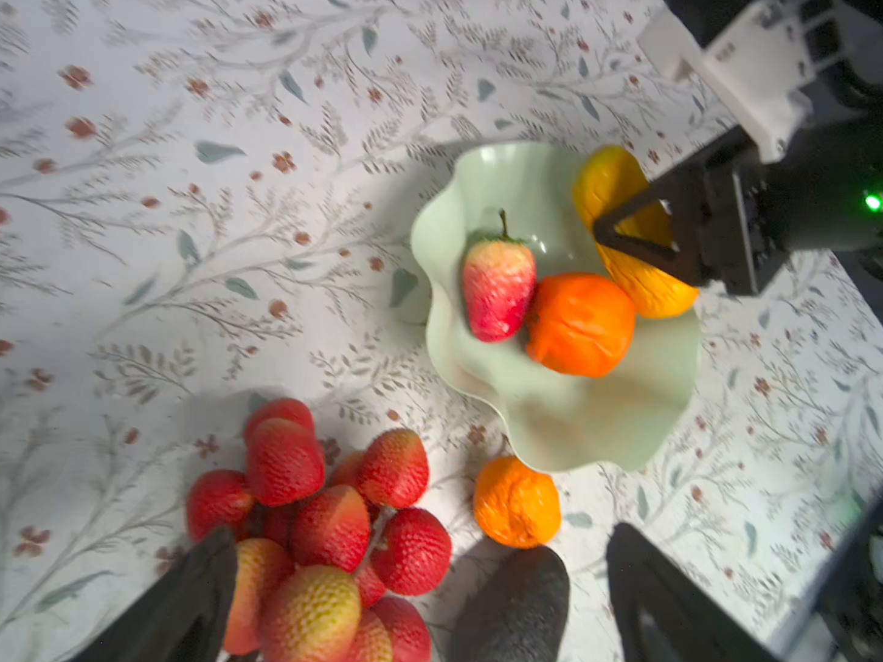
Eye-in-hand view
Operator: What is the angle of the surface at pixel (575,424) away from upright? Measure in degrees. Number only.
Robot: 29
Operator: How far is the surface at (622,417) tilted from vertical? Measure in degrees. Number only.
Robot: 29
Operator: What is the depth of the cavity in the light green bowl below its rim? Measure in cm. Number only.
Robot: 5.8
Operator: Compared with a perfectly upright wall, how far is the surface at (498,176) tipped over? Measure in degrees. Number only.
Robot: 39
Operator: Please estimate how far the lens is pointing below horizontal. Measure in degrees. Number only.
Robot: 62
